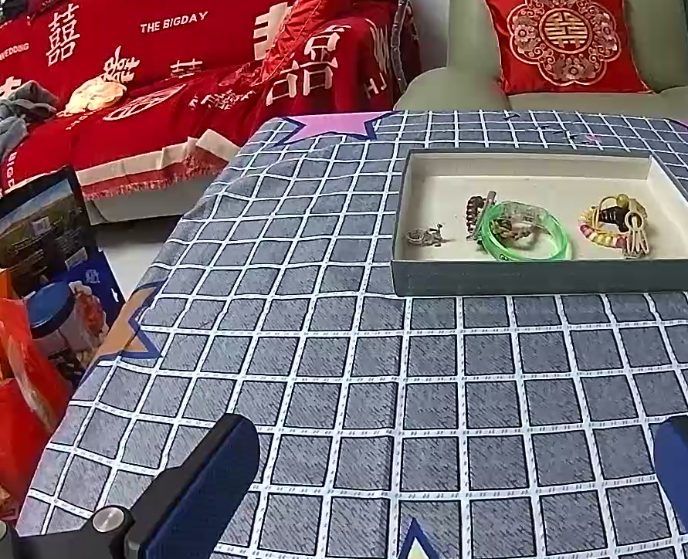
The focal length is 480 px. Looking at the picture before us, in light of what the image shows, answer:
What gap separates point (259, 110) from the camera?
1.123 metres

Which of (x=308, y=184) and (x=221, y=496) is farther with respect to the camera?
(x=308, y=184)

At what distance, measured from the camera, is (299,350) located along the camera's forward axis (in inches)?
13.85

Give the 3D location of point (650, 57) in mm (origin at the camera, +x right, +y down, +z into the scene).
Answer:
(852, -665, 1064)

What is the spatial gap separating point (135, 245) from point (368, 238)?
4.208ft

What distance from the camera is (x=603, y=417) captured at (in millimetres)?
258

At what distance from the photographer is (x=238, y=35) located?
5.121ft

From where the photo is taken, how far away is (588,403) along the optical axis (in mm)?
268

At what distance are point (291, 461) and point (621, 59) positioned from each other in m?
1.259

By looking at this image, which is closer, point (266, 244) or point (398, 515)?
point (398, 515)

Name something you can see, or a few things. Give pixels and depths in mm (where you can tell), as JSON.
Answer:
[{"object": "green bangle", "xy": [523, 232]}, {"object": "bench", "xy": [451, 370], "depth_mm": 313}, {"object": "yellow beaded bracelet", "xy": [614, 226]}, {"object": "shallow rectangular tray", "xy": [559, 274], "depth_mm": 337}]

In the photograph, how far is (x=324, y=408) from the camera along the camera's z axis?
30.8 cm

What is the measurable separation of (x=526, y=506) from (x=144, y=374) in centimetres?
29.3

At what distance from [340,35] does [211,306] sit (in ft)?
2.742

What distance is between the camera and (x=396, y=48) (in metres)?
1.022

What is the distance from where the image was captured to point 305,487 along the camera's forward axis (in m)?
0.262

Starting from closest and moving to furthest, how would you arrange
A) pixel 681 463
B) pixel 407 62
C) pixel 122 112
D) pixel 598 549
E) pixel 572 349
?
pixel 681 463 < pixel 598 549 < pixel 572 349 < pixel 122 112 < pixel 407 62

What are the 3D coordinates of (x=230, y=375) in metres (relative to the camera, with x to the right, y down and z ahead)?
(-0.086, 0.069, 0.341)
